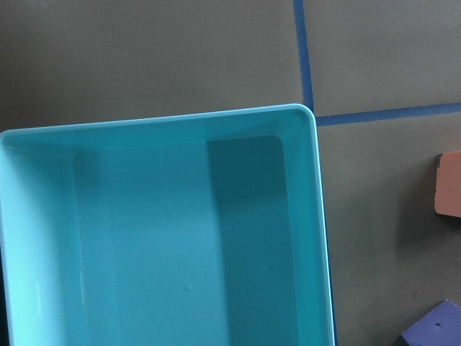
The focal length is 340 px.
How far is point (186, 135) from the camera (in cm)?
31.2
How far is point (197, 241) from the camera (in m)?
0.348
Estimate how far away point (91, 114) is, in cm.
35.2
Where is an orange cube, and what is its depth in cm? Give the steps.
Location: (448, 184)
Edge pixels: (447, 152), (447, 215)
Span in the image = 215 - 152 = 63 px
True span: about 6.2 cm
Depth = focal length * true span / span in the image = 340 * 6.2 / 63 = 33.5 cm
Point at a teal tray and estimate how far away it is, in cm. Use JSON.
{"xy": [313, 217], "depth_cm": 26.2}
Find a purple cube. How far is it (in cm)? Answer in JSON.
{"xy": [432, 334], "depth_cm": 31.9}
